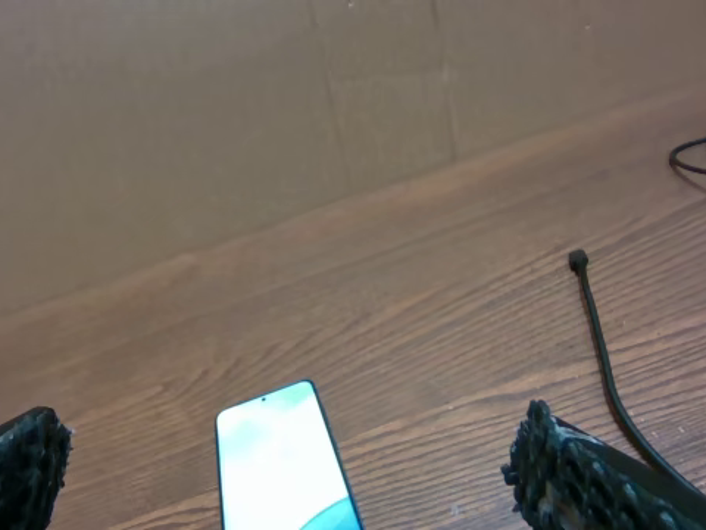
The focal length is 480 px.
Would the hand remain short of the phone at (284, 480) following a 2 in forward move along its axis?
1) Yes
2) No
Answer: 1) Yes
